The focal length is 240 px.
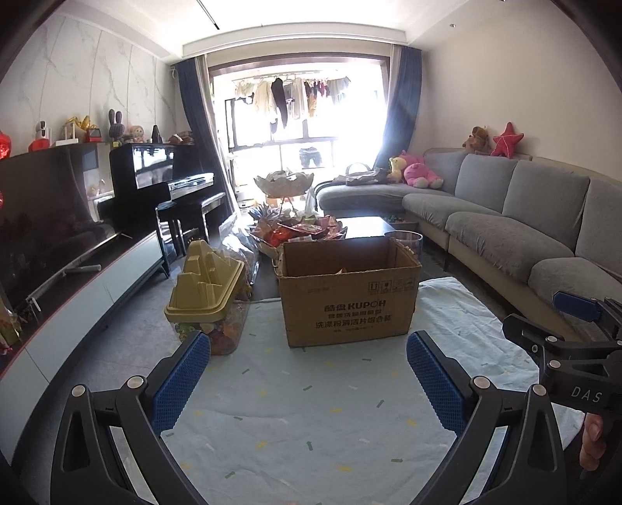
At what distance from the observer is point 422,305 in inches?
19.47

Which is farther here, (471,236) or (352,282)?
(471,236)

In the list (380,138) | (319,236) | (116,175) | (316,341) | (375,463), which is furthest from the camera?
(380,138)

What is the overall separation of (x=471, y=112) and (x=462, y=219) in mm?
1588

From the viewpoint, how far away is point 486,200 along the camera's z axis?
1452 millimetres

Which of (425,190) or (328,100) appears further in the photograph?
(328,100)

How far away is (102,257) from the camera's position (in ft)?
3.48

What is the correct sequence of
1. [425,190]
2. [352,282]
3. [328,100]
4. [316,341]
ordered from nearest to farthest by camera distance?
[352,282], [316,341], [425,190], [328,100]

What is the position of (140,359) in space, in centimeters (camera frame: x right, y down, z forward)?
(-81.6, 46.4, 88.9)

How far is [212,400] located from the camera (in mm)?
307

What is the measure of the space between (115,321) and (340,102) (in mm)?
3697

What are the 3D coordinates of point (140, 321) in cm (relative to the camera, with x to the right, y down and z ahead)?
(-102.1, 34.5, 116.3)

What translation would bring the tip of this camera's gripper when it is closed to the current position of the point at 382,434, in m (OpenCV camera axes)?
(0.098, 0.189, 0.114)

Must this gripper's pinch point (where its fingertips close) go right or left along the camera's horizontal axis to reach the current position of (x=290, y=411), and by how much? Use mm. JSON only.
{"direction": "left", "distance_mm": 25}

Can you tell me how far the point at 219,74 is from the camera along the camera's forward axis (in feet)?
7.17

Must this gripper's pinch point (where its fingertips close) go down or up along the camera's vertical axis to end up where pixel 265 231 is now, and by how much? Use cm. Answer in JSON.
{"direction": "up", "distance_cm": 13.2}

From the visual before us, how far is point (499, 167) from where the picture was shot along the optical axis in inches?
51.79

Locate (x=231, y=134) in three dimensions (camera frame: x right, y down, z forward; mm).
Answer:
(-1385, -2346, 3728)

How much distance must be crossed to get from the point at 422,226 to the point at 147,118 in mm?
2812

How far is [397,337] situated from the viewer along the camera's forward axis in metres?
0.42

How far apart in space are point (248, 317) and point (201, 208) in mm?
1714

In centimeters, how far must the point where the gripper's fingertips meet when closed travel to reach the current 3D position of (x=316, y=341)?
29.8

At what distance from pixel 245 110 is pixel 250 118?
7.11 inches

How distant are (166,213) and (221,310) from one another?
6.568ft

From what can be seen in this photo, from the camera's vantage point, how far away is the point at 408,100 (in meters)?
2.24

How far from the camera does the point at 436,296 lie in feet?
1.70

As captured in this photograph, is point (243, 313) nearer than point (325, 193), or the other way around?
point (243, 313)
